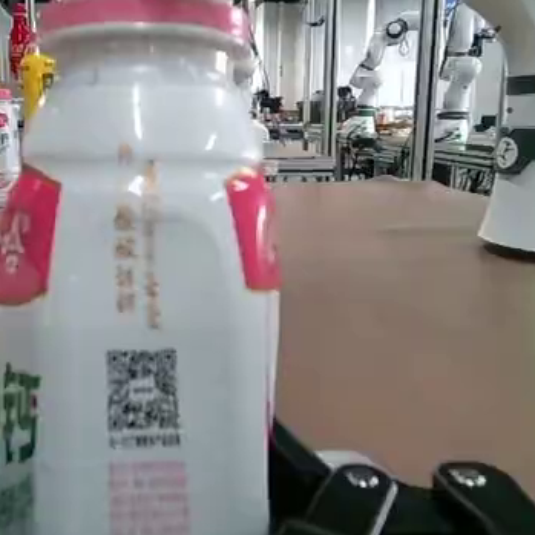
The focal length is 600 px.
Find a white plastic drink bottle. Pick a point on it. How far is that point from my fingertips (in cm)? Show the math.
Where the fingertips would meet: at (149, 407), depth ≈ 15.6 cm
White plastic drink bottle: at (132, 328), depth ≈ 9.5 cm
Ahead = object depth - fingertip depth = 9.5 - 15.6 = -6.1 cm
Right of the fingertips ≈ 0.1 cm
Down from the fingertips ≈ -3.2 cm
Distance = √(ahead² + right² + down²) = √((-6.1)² + 0.1² + (-3.2)²) = 6.9 cm
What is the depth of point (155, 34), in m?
0.099
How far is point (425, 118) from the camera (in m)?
1.445
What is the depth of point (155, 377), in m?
0.096
